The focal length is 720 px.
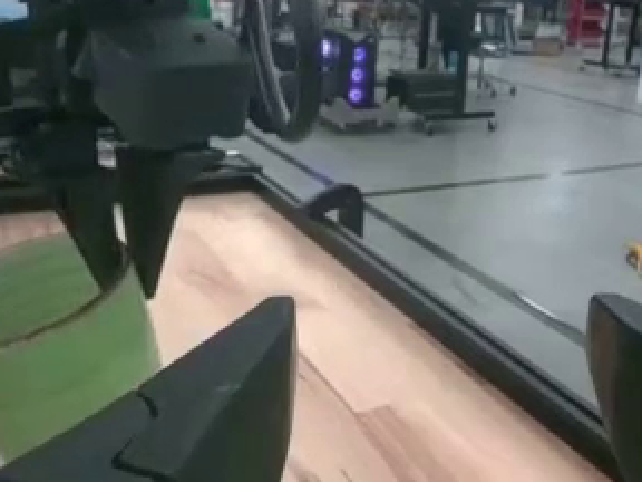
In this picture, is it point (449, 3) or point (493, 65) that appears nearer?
point (449, 3)

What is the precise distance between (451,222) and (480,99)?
8.344ft

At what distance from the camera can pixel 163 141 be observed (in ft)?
0.86

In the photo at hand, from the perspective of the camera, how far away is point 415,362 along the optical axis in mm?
492

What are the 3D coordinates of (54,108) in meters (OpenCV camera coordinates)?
(-0.107, -0.054, 0.298)

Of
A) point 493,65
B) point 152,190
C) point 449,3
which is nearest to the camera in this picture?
point 152,190

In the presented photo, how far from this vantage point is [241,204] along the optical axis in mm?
786

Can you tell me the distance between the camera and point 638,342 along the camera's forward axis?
8.6cm

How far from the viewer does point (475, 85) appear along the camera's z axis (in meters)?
5.65

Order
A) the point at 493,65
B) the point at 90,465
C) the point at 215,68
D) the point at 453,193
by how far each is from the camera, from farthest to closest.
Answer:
the point at 493,65 > the point at 453,193 > the point at 215,68 > the point at 90,465

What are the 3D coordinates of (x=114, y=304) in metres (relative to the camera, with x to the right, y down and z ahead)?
(-0.086, 0.026, 0.313)

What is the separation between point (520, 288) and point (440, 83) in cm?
263.5

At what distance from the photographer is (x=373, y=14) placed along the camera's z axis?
497.5 cm

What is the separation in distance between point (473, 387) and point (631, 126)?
17.489 ft

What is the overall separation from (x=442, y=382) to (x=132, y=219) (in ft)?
0.77

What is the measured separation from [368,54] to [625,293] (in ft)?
8.90

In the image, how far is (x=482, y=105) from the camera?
17.664 ft

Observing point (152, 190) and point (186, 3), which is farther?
point (152, 190)

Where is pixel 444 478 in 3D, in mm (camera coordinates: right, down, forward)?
(65, 123, 381)

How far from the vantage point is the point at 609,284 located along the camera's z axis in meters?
2.72

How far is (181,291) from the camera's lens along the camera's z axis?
0.58 meters

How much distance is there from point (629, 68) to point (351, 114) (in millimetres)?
2640

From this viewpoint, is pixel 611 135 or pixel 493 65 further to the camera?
pixel 493 65
